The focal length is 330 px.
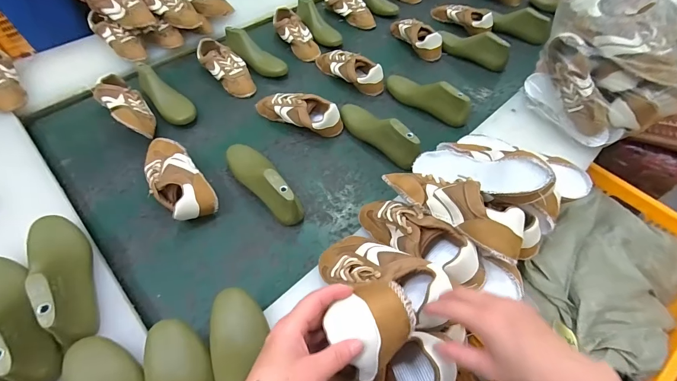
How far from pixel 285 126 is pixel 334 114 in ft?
0.475

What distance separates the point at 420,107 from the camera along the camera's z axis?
0.909m

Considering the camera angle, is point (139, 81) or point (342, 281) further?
point (139, 81)

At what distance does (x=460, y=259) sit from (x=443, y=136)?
1.531 feet

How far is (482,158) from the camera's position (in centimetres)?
58.4

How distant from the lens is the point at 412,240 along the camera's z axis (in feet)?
1.685

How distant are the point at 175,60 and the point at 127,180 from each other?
44.2 cm

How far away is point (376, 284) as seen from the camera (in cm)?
32.5

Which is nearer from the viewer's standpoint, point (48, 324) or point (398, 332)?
point (398, 332)

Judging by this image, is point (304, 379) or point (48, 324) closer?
point (304, 379)

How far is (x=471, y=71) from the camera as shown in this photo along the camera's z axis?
1056 mm

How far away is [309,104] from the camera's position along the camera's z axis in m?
0.872

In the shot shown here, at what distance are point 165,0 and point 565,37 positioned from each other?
108.1 centimetres

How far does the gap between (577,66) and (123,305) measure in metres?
0.989

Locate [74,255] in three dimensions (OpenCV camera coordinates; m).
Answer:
(-0.445, 0.110, 0.564)

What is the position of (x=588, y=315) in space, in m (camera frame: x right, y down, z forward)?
(0.493, 0.246, 0.658)

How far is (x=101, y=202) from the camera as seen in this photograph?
2.403 feet

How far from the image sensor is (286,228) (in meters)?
0.687

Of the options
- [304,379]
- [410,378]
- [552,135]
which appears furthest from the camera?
[552,135]

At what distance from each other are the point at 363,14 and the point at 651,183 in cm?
112.9

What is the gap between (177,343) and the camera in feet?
1.578

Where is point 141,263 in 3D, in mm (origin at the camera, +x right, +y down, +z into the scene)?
(-381, 140, 644)

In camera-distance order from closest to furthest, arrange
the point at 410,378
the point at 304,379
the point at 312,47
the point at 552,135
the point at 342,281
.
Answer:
1. the point at 304,379
2. the point at 410,378
3. the point at 342,281
4. the point at 552,135
5. the point at 312,47
